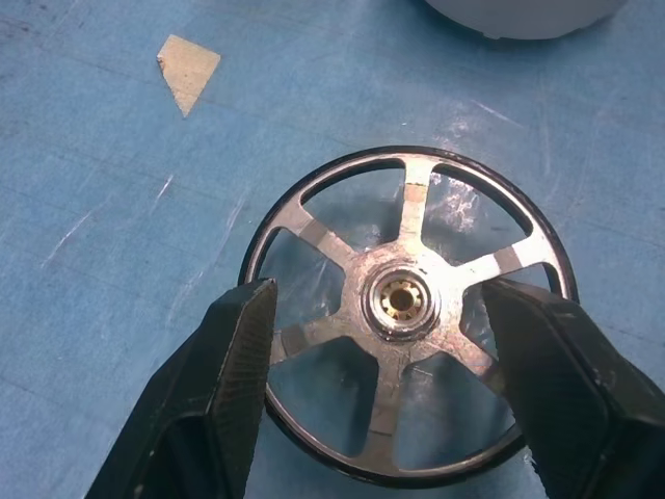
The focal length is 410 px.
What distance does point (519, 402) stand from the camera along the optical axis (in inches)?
3.38

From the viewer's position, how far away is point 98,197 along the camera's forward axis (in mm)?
143

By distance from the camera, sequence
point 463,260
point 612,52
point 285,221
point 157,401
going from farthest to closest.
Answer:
point 612,52, point 463,260, point 285,221, point 157,401

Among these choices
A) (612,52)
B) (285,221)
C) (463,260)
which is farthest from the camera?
(612,52)

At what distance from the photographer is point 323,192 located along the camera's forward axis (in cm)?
14.0

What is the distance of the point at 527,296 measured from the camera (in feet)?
0.28

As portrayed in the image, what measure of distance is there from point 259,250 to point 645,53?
0.527ft

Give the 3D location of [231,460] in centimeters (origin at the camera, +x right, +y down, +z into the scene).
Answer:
(-1.7, 3.5, 6.7)

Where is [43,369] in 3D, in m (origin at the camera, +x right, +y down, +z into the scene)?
(-0.093, 0.038, 0.128)

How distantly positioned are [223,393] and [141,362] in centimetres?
7.6

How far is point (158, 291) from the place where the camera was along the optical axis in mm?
133

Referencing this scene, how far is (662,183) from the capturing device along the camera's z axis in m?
0.14

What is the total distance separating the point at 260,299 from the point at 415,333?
0.127ft

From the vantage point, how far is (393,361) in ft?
0.32

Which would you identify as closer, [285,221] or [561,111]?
[285,221]

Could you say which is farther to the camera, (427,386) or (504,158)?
(504,158)

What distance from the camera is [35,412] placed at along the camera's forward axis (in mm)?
125

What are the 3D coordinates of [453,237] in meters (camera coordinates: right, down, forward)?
(0.039, -0.005, 0.132)

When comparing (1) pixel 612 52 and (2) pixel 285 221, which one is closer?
(2) pixel 285 221

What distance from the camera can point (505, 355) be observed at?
9.1 cm

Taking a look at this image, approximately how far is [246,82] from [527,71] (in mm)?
105
